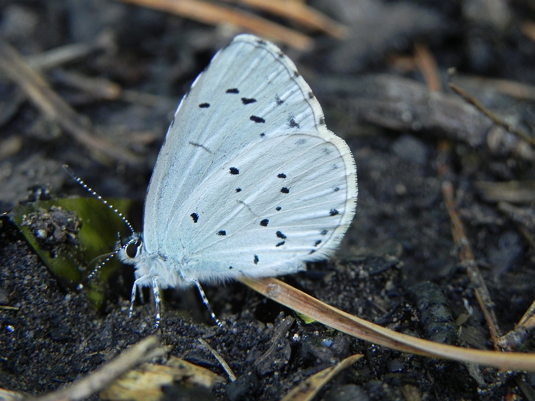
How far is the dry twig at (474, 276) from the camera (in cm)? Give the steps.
Edge pixels: (442, 181), (499, 347)
Actual span ≈ 1.2 cm
Apparent span = √((499 - 442)² + (347 - 181)²) = 176 px
Focal length ≈ 1460 px
Depth = focal length × actual span / apparent span = 1460 × 1.2 / 176 = 10.0 cm
